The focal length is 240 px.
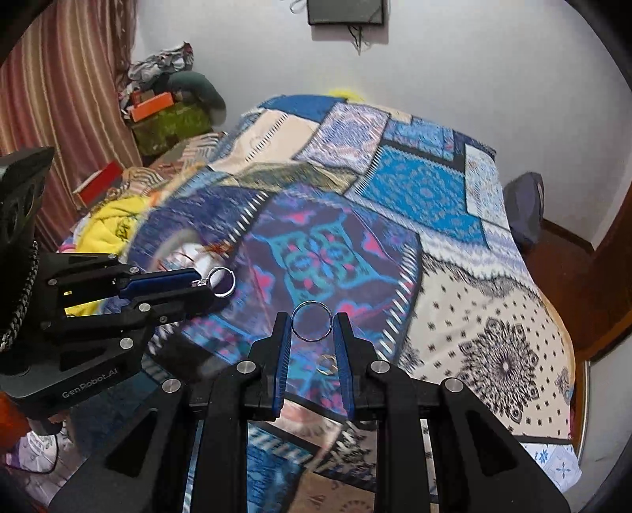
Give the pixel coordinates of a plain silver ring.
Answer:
(311, 321)

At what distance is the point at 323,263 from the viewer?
24.7 cm

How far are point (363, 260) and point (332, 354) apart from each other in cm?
10.1

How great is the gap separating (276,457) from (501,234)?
20.34 inches

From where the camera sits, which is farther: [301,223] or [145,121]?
[145,121]

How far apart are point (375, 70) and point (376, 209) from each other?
114.4 centimetres

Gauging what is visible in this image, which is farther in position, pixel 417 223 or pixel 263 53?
pixel 263 53

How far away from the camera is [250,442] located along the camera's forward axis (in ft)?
0.48

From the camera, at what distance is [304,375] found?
19.8 centimetres

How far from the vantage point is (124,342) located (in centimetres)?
8.4

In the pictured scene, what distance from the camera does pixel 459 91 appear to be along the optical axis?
2.784 ft

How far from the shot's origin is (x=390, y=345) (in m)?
0.21

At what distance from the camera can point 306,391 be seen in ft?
0.61

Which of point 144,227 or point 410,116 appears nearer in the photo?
point 144,227

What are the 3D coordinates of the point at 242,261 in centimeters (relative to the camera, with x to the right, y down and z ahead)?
(-7.3, 0.0, 26.6)

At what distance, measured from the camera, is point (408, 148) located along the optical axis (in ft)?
1.71

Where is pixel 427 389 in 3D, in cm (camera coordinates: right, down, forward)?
(4.0, 4.3, 6.7)

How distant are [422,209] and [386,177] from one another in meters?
0.12
